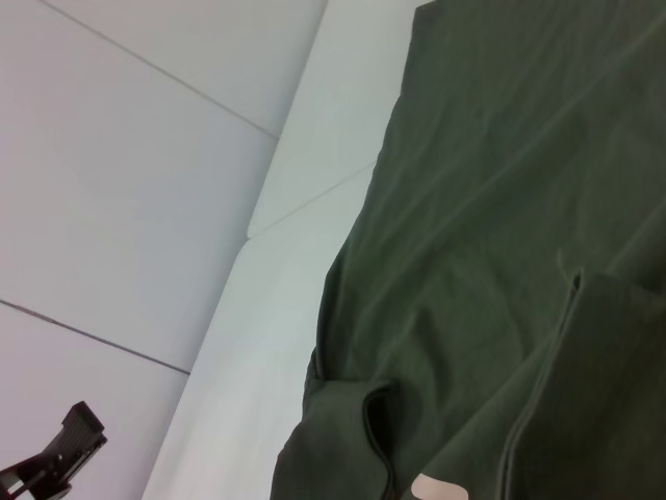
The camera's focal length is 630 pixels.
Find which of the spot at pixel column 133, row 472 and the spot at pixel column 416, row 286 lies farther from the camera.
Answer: the spot at pixel column 133, row 472
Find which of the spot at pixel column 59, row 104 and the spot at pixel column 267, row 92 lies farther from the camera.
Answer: the spot at pixel column 267, row 92
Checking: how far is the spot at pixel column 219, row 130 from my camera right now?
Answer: approx. 38.5 in
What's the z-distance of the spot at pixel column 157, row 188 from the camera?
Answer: approx. 35.8 in
